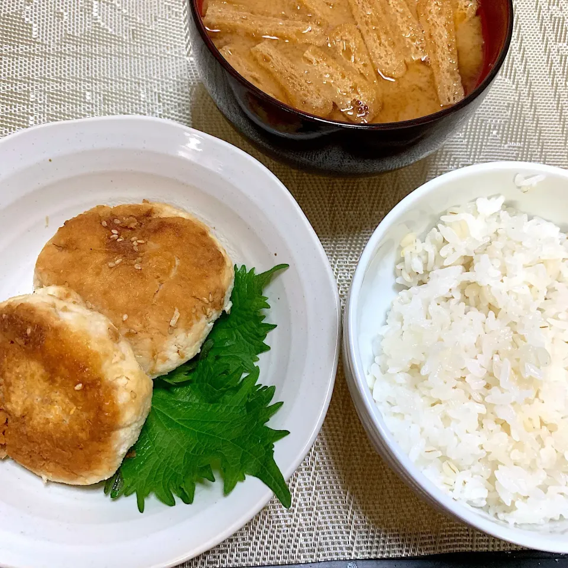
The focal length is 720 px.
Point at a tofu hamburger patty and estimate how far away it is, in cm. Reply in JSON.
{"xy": [143, 277], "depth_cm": 29.4}
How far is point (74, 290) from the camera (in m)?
0.293
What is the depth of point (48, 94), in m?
0.351
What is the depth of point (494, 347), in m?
0.290
